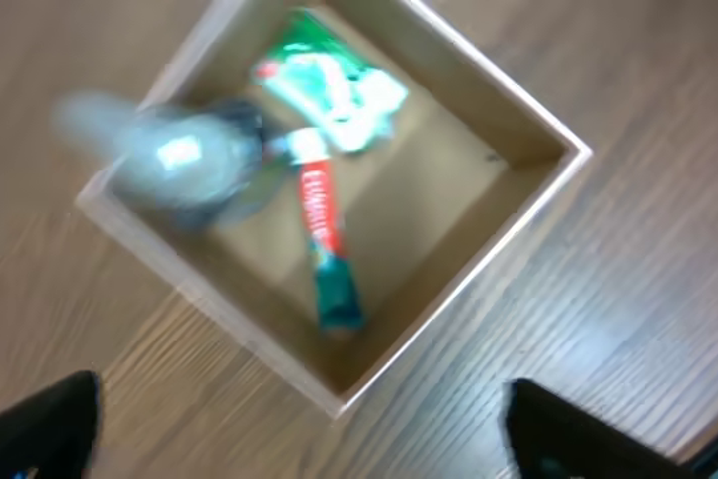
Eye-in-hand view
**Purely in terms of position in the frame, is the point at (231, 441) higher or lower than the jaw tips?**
The point at (231, 441) is lower in the frame.

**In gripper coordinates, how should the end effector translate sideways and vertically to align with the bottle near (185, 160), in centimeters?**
Move 4.6 cm left and 2.7 cm up.

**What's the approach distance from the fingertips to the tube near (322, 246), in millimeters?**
Approx. 211 mm.

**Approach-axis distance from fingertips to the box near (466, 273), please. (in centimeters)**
12.0 cm forward.

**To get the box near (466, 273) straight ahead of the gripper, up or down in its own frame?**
In the gripper frame, pointing straight at the box near (466, 273) requires the gripper to move down.

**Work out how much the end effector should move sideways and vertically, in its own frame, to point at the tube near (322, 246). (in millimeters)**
The gripper should go 12 mm right and 70 mm down.

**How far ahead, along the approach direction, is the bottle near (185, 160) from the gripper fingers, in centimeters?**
Around 9.3 cm forward.

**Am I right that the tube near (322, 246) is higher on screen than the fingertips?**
Yes.

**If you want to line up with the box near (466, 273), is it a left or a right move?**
Right, I think.

